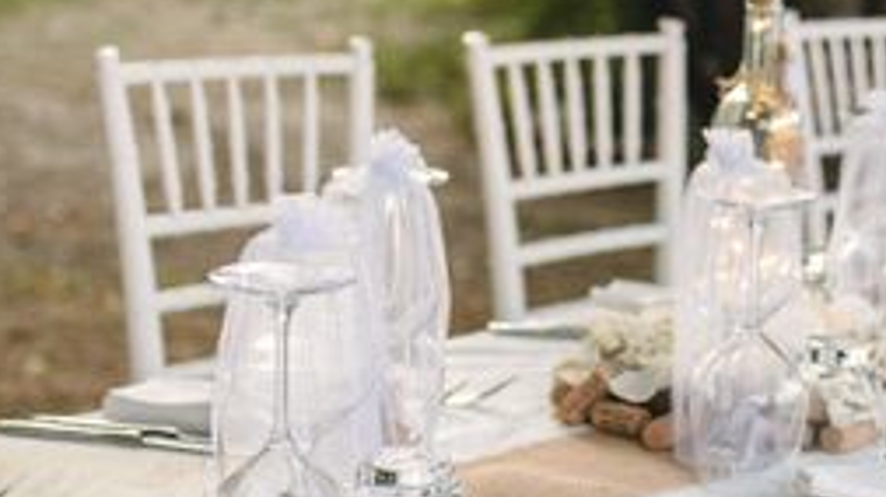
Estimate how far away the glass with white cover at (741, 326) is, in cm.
182.6
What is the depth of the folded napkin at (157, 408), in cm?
197.6
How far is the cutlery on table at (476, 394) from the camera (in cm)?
208.8
